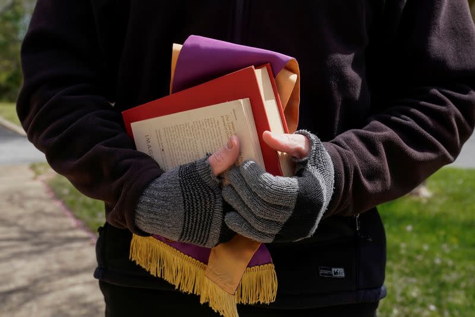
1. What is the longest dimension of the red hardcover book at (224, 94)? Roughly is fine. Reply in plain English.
23 centimeters or so.
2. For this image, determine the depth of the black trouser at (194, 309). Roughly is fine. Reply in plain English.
It's about 124 centimeters away.
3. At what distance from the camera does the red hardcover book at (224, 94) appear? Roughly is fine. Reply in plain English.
The camera is 108 centimeters from the red hardcover book at (224, 94).
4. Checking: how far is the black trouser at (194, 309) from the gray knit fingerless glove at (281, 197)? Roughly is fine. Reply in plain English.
It's about 32 centimeters.
